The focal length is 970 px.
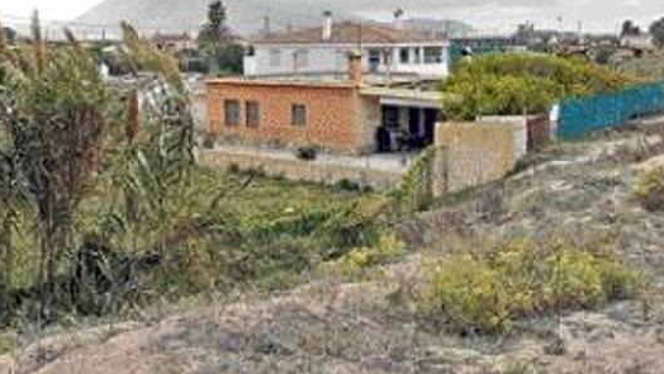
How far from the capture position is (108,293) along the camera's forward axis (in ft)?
42.5

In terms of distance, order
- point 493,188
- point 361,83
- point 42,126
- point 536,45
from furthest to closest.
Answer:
point 536,45 → point 361,83 → point 493,188 → point 42,126

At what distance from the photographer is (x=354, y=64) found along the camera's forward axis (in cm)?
3429

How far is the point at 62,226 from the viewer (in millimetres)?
12463

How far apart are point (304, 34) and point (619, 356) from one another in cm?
3987

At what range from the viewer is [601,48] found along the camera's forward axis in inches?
2660

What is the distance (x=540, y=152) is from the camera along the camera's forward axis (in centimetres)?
2261

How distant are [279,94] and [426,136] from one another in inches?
225

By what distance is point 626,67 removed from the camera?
175 feet

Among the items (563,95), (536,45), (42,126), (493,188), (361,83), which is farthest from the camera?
(536,45)

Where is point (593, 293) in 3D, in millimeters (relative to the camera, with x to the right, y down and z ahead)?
(2326, 950, 8542)

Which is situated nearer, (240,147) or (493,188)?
(493,188)

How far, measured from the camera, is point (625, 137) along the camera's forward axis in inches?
926

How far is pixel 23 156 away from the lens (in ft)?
39.7

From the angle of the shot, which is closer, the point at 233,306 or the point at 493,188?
the point at 233,306

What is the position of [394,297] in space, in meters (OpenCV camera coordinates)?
(0.55, 0.95, 8.45)

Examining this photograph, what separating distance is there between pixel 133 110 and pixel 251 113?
24250mm

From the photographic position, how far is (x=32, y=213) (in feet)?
40.4

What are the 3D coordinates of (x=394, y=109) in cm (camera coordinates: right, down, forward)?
(218, -269, 3363)

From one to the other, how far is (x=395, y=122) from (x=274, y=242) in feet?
53.4

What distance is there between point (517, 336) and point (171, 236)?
7161mm

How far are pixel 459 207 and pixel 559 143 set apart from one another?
22.5 feet

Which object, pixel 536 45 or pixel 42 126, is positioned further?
pixel 536 45
